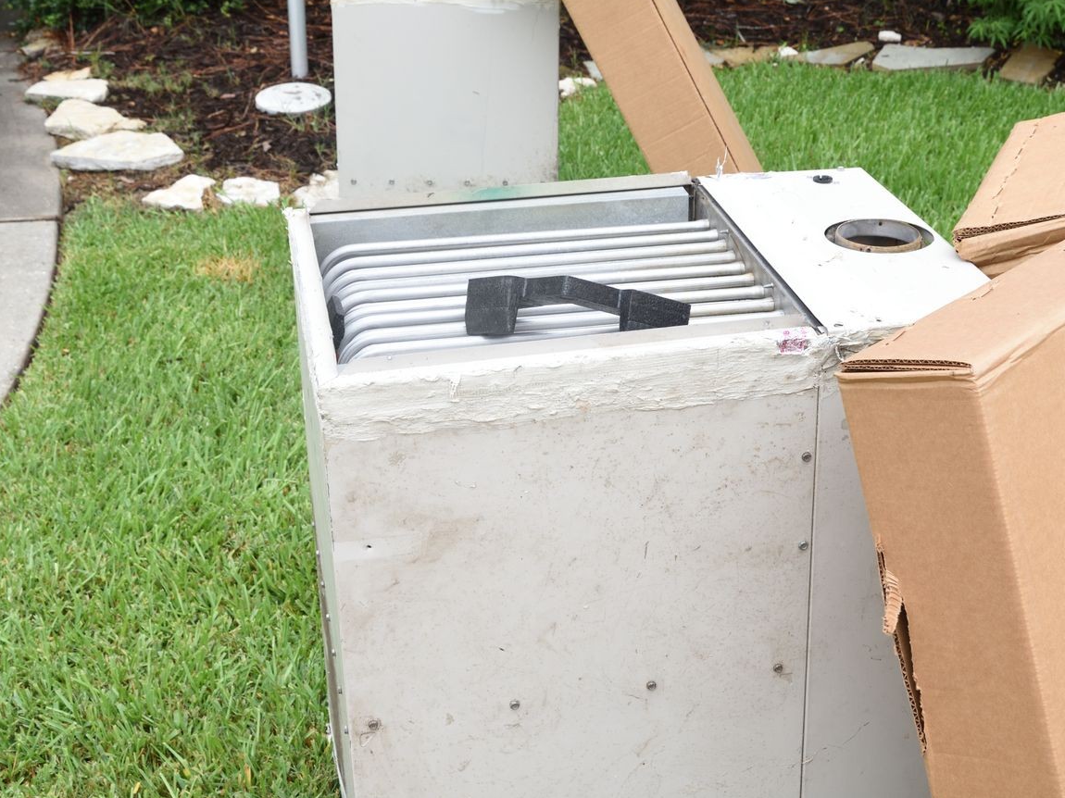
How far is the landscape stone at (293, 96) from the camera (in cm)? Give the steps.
Opposite edges: (254, 98), (332, 98)
True span ~ 31.7 cm
Apparent span = 332 - 254 = 78 px
Focal length ~ 1440 px
Depth = focal length * true span / apparent span = 1440 * 31.7 / 78 = 585.2 cm
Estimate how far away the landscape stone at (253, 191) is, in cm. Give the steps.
Opposite edges: (219, 190), (280, 193)
True span ~ 22.0 cm
Apparent span = sqrt((280 - 219)**2 + (193 - 190)**2) = 61 px
Depth = focal length * true span / apparent span = 1440 * 22.0 / 61 = 519.3 cm
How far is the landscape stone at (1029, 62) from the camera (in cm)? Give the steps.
Opposite edges: (1001, 66), (1055, 66)
True span ~ 24.6 cm
Apparent span = 1055 - 1001 = 54 px
Depth = focal length * true span / apparent span = 1440 * 24.6 / 54 = 656.0 cm
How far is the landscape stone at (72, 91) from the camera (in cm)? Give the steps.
Opposite edges: (28, 87), (108, 92)
True span ~ 33.2 cm
Apparent span = sqrt((108 - 28)**2 + (92 - 87)**2) = 80 px
Depth = focal length * true span / apparent span = 1440 * 33.2 / 80 = 597.6 cm
